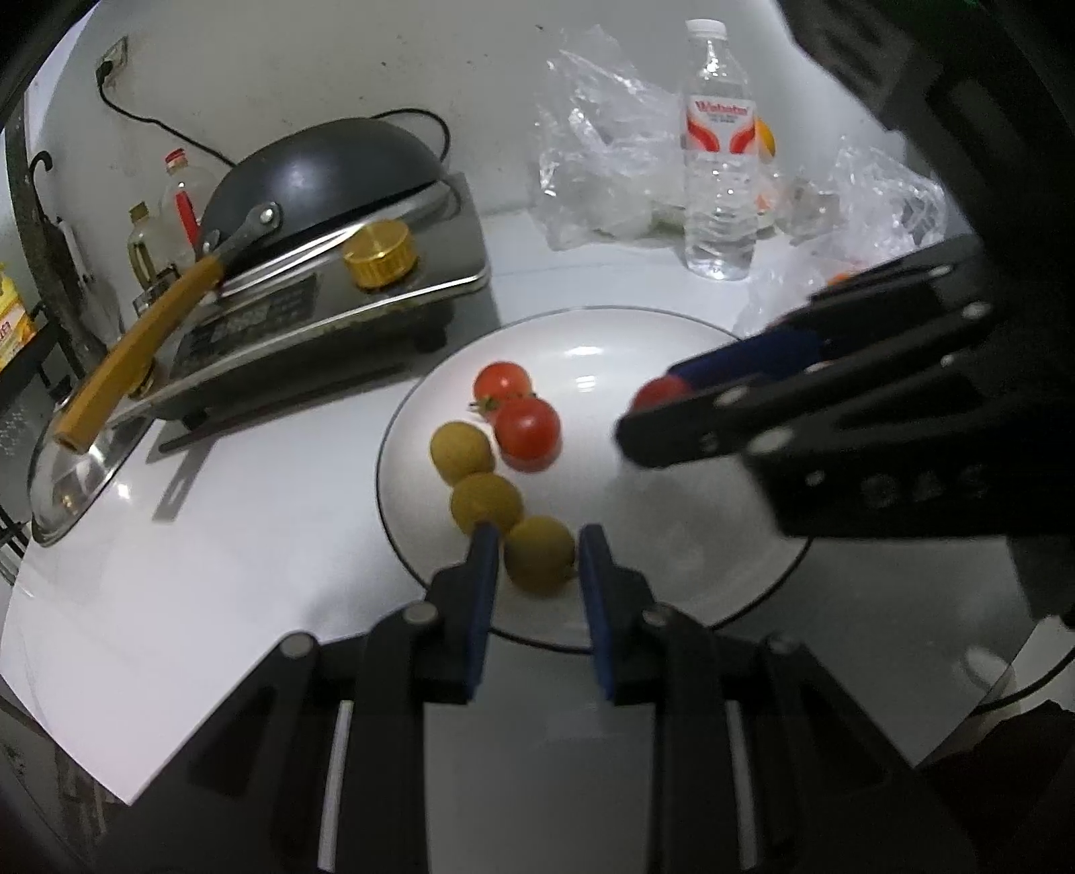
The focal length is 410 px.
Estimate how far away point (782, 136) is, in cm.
48.8
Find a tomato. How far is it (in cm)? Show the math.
Pixel: (528, 426)
Endpoints: (494, 433), (560, 433)
Apparent size = 560 - 494 = 66 px
True size ~ 2.6 cm
Distance = focal length * true size / apparent size = 410 * 2.6 / 66 = 16.2 cm
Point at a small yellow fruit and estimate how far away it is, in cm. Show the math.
Pixel: (483, 496)
Endpoints: (450, 504), (523, 504)
Apparent size = 523 - 450 = 73 px
True size ~ 2.5 cm
Distance = focal length * true size / apparent size = 410 * 2.5 / 73 = 14.0 cm
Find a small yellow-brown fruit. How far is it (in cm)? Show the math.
Pixel: (539, 547)
Endpoints: (539, 515), (539, 595)
Apparent size = 595 - 515 = 80 px
True size ~ 2.5 cm
Distance = focal length * true size / apparent size = 410 * 2.5 / 80 = 12.8 cm
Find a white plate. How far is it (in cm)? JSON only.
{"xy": [696, 529], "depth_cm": 14.0}
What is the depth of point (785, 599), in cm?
12.0
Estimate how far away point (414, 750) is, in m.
0.045
